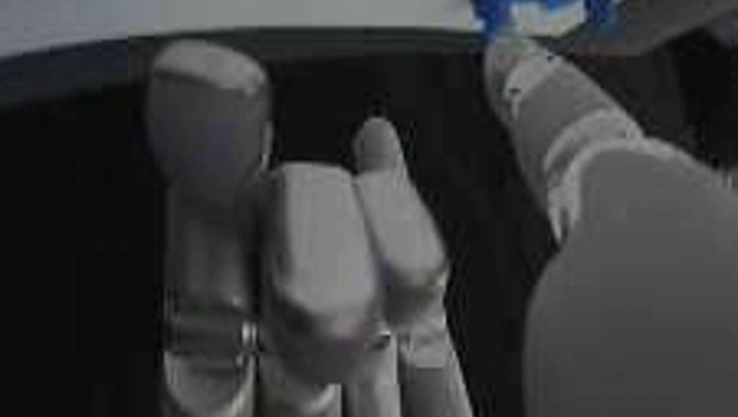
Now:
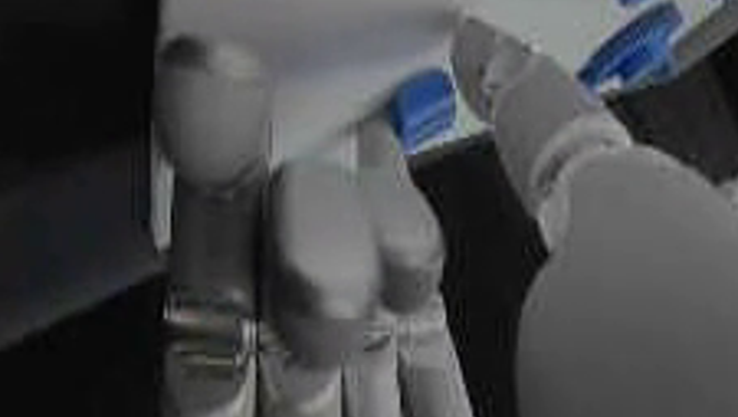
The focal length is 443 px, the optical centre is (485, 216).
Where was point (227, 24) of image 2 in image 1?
moved
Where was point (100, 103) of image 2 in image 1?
moved
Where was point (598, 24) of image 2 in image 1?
out of view
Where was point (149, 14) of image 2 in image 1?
moved
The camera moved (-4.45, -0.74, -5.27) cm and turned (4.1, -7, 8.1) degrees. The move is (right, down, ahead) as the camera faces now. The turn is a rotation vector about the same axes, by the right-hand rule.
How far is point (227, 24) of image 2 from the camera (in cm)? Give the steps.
Same point in image 1: it moved, so can't triangulate
Depth by eye: about 7.2 cm
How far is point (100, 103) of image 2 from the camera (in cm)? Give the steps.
Same point in image 1: it moved, so can't triangulate
Depth by eye: about 6.9 cm
